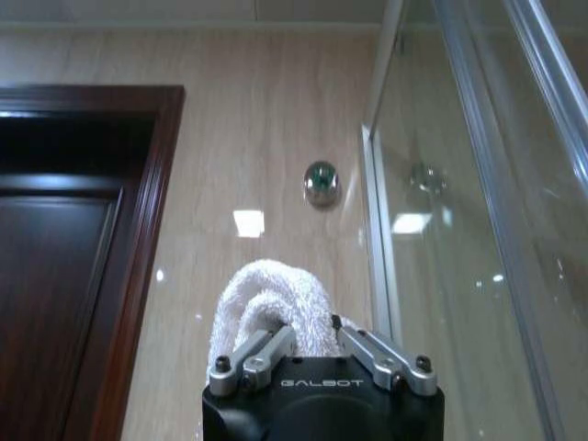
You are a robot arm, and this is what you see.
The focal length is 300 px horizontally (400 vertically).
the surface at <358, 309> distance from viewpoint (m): 0.647
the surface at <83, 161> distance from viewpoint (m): 0.881
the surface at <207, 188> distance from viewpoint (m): 0.748
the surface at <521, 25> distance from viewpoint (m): 0.304
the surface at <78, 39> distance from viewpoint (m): 0.970
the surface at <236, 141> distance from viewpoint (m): 0.798
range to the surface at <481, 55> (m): 0.360
